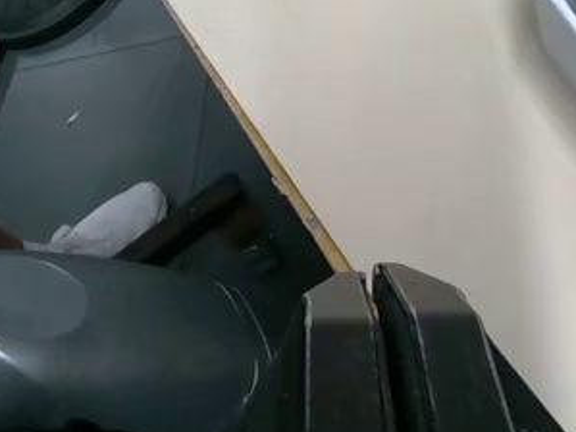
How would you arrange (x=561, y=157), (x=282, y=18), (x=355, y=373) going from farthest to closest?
(x=282, y=18), (x=561, y=157), (x=355, y=373)

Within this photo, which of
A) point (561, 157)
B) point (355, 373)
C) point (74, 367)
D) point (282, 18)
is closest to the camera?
point (355, 373)

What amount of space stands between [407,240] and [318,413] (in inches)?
4.74

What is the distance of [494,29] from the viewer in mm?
197

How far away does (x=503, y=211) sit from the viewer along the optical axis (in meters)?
0.173

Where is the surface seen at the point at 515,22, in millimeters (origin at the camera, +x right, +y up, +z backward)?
(58, 49, -195)

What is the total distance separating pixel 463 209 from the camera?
0.178m

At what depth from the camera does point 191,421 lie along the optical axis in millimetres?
401

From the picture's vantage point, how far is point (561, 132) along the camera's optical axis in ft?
0.576

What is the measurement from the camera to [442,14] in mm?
206

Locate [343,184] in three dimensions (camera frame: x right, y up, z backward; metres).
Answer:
(0.014, 0.008, -0.194)

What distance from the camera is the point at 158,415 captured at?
15.07 inches

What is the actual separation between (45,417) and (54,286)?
6.0cm

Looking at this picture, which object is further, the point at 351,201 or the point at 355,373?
the point at 351,201

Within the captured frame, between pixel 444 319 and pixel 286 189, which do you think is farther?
pixel 286 189

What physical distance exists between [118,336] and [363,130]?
208 millimetres

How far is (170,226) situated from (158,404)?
0.606m

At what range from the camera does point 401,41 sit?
207mm

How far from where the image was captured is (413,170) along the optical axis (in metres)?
0.188

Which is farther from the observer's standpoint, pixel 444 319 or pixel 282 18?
pixel 282 18

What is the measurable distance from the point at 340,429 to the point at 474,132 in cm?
13.5

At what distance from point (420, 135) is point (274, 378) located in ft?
0.429

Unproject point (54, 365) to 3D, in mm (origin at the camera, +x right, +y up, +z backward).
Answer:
(-103, -66, -336)
